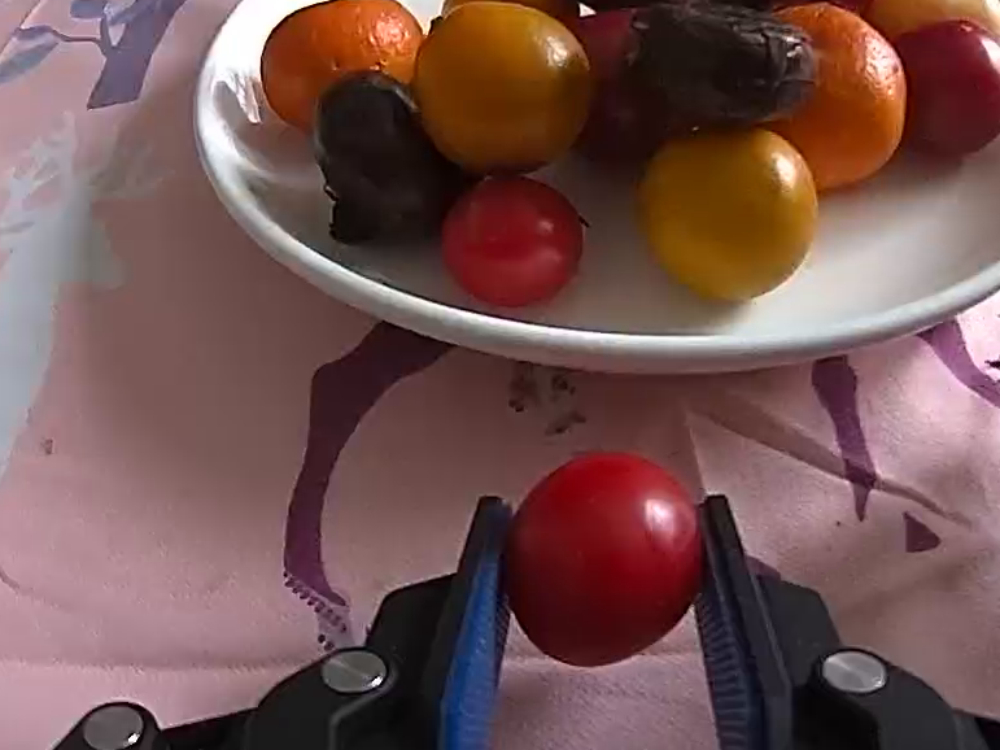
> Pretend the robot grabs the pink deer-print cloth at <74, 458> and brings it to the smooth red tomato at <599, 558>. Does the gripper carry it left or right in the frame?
right
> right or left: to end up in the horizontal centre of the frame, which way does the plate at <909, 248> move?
left
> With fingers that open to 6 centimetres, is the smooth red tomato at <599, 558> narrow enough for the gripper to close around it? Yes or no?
yes
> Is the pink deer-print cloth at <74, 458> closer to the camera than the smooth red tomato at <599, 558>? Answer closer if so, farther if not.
farther
